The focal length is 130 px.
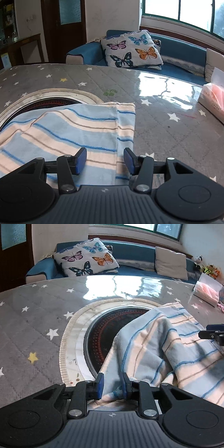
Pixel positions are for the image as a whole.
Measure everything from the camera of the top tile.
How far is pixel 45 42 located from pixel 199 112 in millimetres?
2557

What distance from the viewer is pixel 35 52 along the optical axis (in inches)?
81.52

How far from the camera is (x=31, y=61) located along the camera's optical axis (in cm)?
223.5

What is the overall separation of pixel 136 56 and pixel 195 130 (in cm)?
119.5

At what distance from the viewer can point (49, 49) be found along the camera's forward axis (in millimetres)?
2023

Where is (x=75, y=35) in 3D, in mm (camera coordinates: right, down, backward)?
(-607, -1334, -1883)

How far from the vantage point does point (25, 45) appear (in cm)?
198.1

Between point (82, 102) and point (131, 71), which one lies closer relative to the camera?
point (82, 102)

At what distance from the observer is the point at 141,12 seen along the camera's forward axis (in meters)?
1.596

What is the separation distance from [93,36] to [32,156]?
1970 mm

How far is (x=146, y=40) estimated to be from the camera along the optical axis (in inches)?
49.31

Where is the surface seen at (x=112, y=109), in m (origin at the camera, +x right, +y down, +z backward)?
(0.001, -0.005, -0.264)

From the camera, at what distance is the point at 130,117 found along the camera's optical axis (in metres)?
0.246

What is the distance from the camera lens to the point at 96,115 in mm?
248

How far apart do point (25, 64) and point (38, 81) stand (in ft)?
9.137

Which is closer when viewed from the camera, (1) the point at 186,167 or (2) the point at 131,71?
(1) the point at 186,167

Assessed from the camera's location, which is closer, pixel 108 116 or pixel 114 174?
pixel 114 174
